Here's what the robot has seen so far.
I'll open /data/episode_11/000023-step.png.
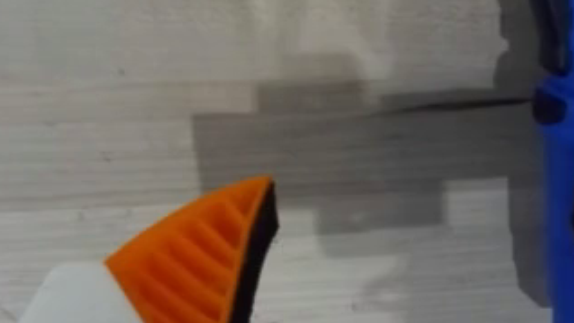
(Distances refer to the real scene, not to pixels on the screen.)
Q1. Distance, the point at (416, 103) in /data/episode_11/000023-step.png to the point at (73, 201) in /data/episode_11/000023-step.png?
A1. 0.125 metres

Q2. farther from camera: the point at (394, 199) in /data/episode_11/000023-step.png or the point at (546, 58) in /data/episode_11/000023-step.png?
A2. The point at (394, 199) in /data/episode_11/000023-step.png

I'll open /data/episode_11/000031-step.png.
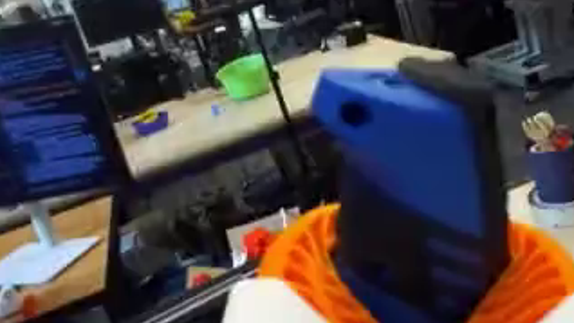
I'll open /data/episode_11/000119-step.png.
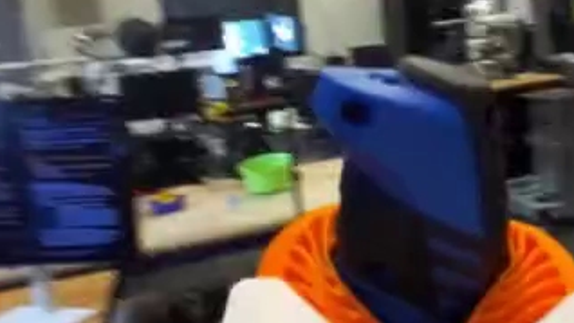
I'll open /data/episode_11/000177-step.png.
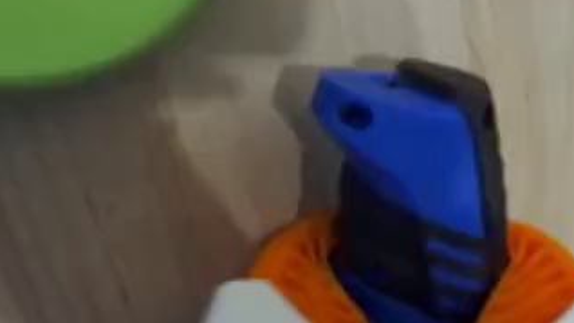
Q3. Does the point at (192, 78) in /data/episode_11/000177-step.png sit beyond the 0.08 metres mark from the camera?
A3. Yep

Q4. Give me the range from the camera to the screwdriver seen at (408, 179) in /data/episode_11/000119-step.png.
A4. 0.159 metres

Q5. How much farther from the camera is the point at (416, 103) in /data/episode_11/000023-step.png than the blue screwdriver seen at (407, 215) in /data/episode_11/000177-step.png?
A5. 0.065 metres

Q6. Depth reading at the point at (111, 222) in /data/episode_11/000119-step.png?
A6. 1.277 metres

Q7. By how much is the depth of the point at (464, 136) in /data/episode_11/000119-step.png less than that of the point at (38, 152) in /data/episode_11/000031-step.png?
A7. 1.116 metres

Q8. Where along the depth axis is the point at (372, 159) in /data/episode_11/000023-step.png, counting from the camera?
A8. 0.234 metres

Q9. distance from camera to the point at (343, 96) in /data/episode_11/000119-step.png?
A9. 0.162 metres

